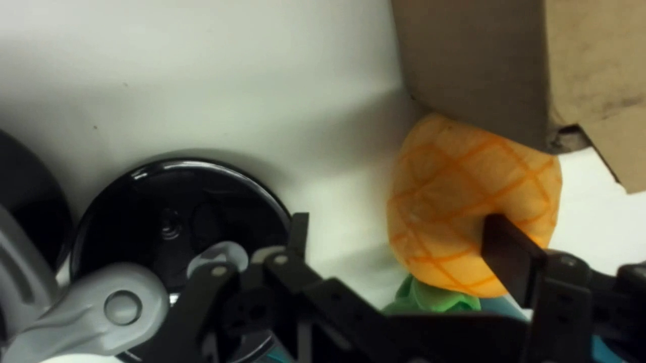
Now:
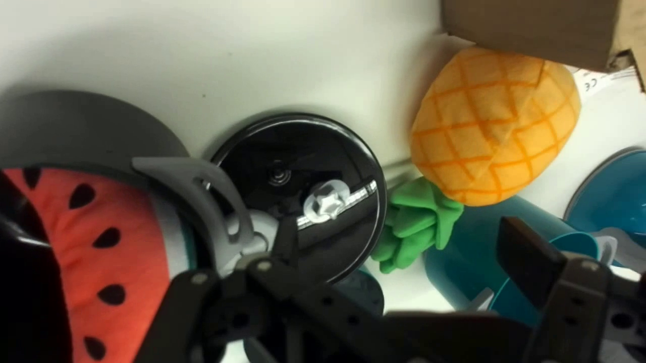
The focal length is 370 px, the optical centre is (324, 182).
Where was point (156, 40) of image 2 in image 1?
[38, 59]
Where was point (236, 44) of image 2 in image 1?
[133, 74]
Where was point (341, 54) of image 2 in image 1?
[264, 99]
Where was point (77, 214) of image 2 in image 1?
out of view
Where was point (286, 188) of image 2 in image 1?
[181, 245]
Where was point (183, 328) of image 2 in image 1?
on the gripper
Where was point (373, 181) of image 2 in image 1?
hidden
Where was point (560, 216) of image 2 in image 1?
hidden
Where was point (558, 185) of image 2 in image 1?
hidden
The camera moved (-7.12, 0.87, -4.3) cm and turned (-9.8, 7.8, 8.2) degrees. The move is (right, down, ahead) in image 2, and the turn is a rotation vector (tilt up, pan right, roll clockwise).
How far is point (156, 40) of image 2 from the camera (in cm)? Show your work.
Same point in image 1: (38, 59)
Lens distortion: small
Without the rotation = (38, 59) rotated by (9.8, -7.8, -8.2) degrees = (-103, 18)
Shift in x = -103 − 156 = -259 px
Pixels from centre = -103 − 324 = -427 px
Depth = (focal length × move right − pixels from centre × move ahead) ÷ shift = (370 × (-7.12) − (-427) × (-4.3)) ÷ (-259) = (-2634.4 − 1836.1) ÷ (-259) = -4470.5 ÷ (-259) = 17.3 cm
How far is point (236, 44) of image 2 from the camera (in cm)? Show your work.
Same point in image 1: (133, 74)
Lens distortion: small
Without the rotation = (133, 74) rotated by (9.8, -7.8, -8.2) degrees = (27, 25)
Shift in x = 27 − 236 = -209 px
Pixels from centre = 27 − 324 = -297 px
Depth = (focal length × move right − pixels from centre × move ahead) ÷ shift = (370 × (-7.12) − (-297) × (-4.3)) ÷ (-209) = (-2634.4 − 1277.1) ÷ (-209) = -3911.5 ÷ (-209) = 18.7 cm
